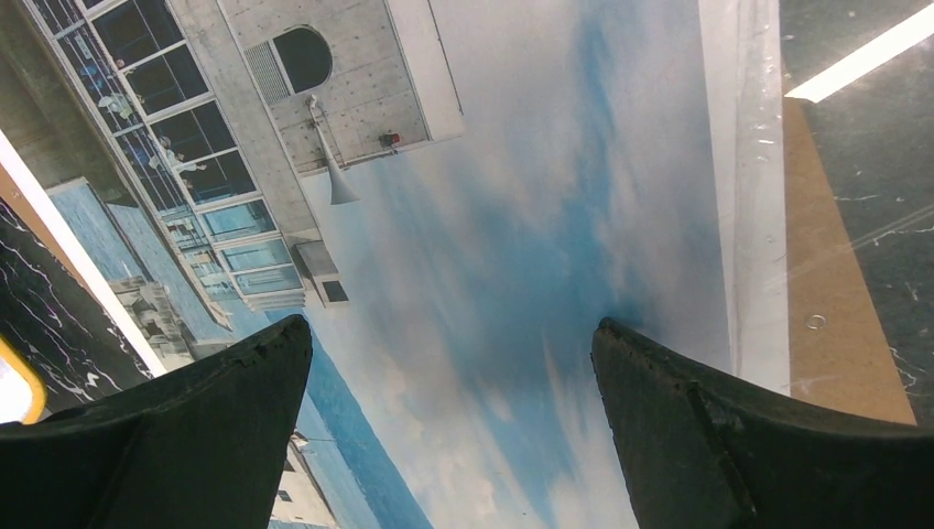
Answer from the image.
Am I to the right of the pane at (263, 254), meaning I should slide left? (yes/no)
Yes
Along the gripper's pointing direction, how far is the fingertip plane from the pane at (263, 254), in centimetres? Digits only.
4.3
